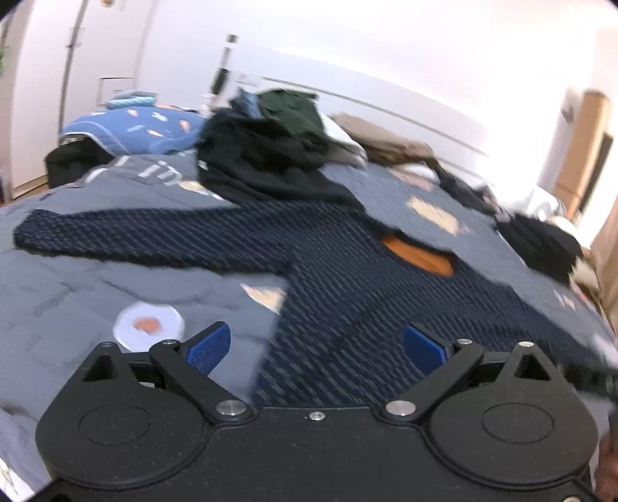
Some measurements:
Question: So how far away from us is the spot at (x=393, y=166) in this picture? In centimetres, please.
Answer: Around 141.8 centimetres.

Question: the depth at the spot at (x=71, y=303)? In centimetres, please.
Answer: Around 21.5 centimetres.

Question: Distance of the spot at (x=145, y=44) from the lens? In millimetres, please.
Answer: Around 1477 millimetres.

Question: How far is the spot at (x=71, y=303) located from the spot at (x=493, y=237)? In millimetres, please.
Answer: Around 1162 millimetres.

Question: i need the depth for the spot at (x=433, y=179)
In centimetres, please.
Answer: Around 144.6 centimetres.

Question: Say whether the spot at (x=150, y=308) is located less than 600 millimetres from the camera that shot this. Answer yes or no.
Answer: Yes.

